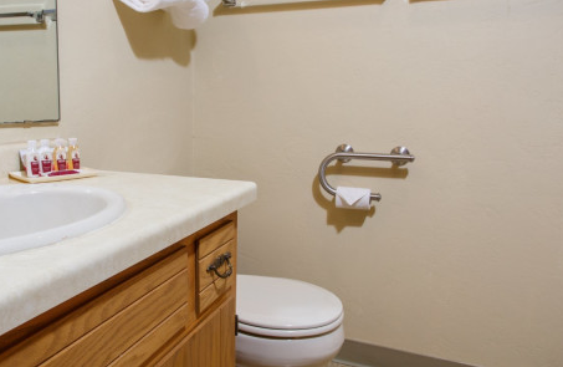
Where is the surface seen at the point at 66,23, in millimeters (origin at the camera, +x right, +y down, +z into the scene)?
(-572, -426, 1056)

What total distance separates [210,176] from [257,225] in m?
0.28

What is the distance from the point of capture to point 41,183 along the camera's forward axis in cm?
87

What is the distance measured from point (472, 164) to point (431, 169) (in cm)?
12

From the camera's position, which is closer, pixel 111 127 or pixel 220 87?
pixel 111 127

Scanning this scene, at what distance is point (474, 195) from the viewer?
1562 mm

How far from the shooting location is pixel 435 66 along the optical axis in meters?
1.52

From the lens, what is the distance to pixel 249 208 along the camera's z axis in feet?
5.85

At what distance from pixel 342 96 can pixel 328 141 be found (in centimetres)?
17

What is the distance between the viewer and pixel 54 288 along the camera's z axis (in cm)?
43

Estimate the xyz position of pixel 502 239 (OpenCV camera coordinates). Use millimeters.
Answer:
(722, 181, 1566)

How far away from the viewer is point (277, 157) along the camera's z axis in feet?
5.60

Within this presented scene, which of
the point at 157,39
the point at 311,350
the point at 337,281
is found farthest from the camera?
the point at 337,281

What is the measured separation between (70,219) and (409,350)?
1372mm

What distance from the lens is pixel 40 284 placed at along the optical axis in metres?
0.42

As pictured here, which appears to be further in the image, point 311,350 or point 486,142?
point 486,142

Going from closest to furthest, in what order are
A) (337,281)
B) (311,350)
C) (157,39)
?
(311,350) < (157,39) < (337,281)

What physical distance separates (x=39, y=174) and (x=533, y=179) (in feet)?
4.82

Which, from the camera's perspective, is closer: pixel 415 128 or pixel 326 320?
pixel 326 320

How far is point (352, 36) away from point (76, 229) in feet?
4.20

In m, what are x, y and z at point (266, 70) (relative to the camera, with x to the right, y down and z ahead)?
(-0.07, -0.44, 1.66)

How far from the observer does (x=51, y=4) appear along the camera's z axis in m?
1.00

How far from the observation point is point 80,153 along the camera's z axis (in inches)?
44.6
